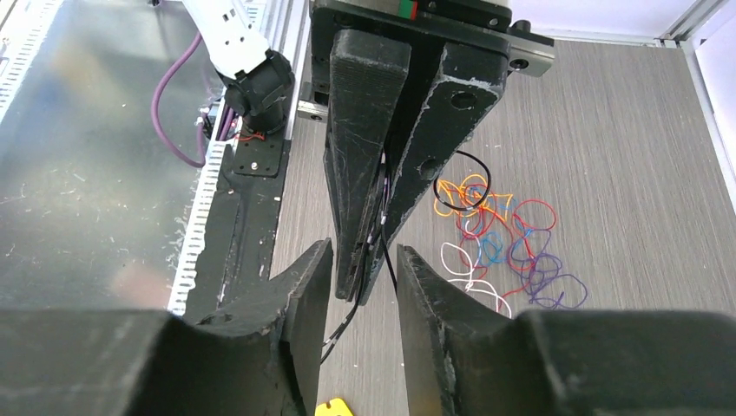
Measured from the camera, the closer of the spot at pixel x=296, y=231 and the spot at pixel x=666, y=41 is the spot at pixel x=296, y=231.
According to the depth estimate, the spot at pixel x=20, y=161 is 57 centimeters from the camera.
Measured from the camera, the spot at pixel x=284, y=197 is 57 centimeters away.
